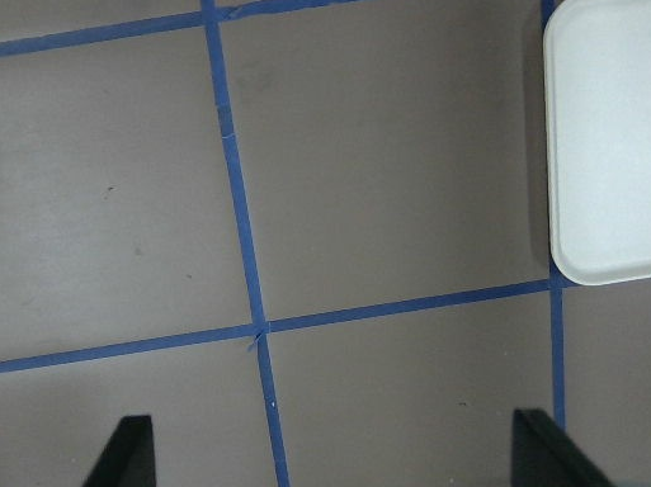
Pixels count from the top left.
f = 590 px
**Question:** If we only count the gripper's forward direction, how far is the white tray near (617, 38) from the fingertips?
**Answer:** 0.284 m

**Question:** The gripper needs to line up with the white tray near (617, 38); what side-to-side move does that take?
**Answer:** 0.227 m right

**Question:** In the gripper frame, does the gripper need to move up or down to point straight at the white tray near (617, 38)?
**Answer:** up

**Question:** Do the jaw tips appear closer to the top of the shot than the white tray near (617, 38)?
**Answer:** no

